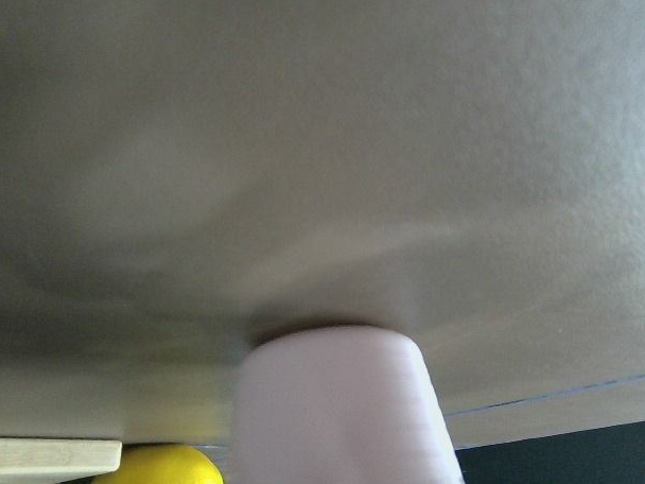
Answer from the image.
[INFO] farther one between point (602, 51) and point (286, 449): Point (286, 449)
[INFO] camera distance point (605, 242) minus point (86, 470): -0.179 m
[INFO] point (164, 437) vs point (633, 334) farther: Point (164, 437)
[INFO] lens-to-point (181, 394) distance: 0.204 m
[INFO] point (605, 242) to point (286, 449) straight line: 0.086 m
